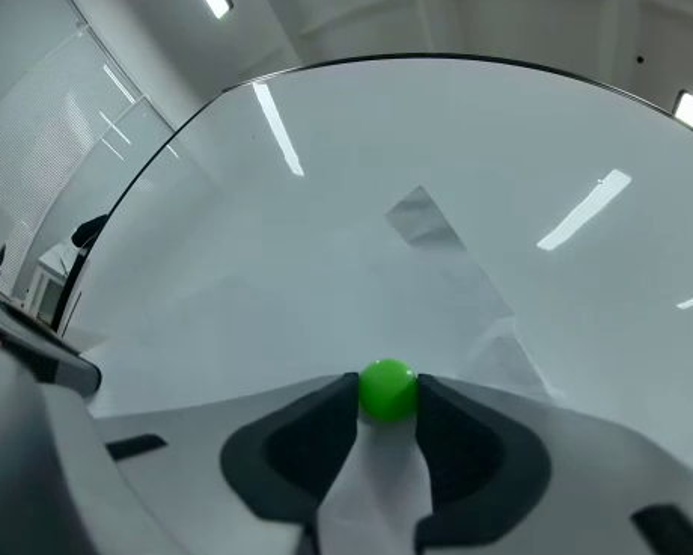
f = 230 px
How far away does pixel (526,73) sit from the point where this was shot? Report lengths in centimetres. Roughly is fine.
20 centimetres
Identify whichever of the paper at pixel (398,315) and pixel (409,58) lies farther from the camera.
pixel (409,58)
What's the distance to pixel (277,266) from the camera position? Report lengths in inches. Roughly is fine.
6 inches
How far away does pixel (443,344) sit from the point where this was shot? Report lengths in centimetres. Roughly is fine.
11 centimetres
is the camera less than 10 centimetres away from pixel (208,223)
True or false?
false
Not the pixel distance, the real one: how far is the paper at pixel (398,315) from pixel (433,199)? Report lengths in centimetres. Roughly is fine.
9 centimetres
